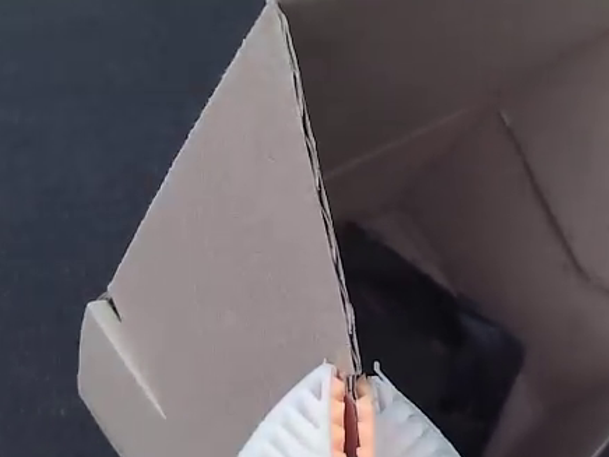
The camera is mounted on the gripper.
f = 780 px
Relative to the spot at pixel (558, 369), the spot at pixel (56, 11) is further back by 4.9 centimeters.
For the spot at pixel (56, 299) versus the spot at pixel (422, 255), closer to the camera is the spot at pixel (56, 299).
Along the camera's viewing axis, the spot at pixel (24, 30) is 35.5 centimeters out.
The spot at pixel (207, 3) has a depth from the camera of 40.1 centimeters.
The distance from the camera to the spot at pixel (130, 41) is 37.1 centimeters.
